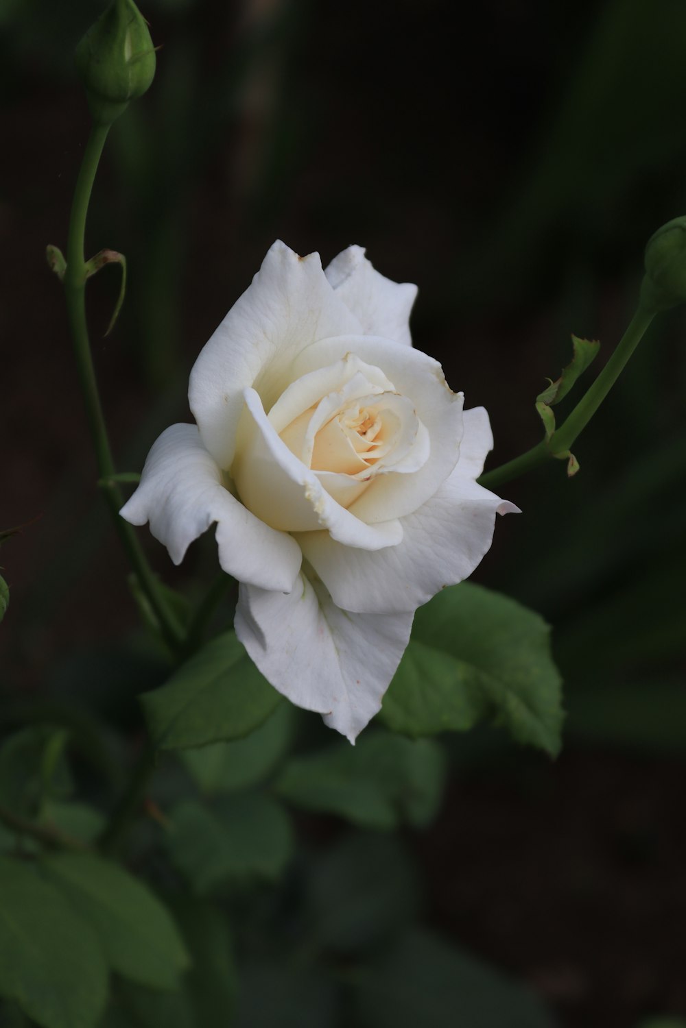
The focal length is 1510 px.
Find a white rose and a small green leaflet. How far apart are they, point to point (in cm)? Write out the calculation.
White rose: pixel (323, 477), depth ~ 29.6 cm
Small green leaflet: pixel (476, 670), depth ~ 36.1 cm
Difference across the image ~ 5.7 cm
Depth difference = 36.1 - 29.6 = 6.5 cm
Straight-line distance = sqrt(difference across the image**2 + depth difference**2) = sqrt(5.7**2 + 6.5**2) = 8.6 cm
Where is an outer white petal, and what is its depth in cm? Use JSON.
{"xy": [263, 343], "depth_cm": 30.5}
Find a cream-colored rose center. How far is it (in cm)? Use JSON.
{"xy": [327, 444], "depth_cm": 30.4}
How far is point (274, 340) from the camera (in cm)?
30.7
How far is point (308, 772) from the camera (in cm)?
50.7
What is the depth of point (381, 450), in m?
0.30
